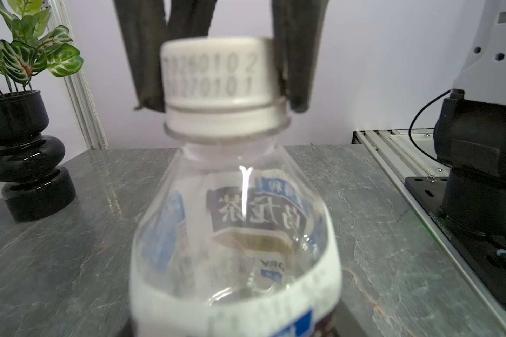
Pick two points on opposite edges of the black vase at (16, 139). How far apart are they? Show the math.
True span ≈ 17.8 cm
Edge pixels: (1, 96), (43, 217)
Apparent span = √((43 − 1)² + (217 − 96)²) = 128 px
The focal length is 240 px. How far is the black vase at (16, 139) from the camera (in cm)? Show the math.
Distance = focal length × true span / apparent span = 240 × 17.8 / 128 = 33.4 cm
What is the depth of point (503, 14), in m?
0.185
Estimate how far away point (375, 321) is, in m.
0.196
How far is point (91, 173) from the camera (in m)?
0.505
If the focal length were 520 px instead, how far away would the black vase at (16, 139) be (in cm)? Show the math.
Distance = focal length × true span / apparent span = 520 × 17.8 / 128 = 72.3 cm
